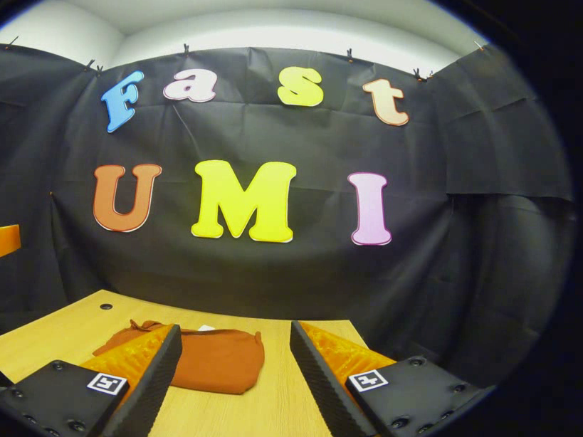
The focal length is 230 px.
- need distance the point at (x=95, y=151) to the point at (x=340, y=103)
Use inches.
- 42.9 in
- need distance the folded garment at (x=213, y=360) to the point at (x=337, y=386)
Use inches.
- 22.5 in
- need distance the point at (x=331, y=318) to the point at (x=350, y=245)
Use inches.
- 13.8 in
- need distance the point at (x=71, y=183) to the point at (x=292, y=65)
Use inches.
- 46.3 in
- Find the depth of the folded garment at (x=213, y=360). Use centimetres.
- 47.0 cm
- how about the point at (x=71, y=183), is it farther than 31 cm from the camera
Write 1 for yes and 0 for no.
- 1
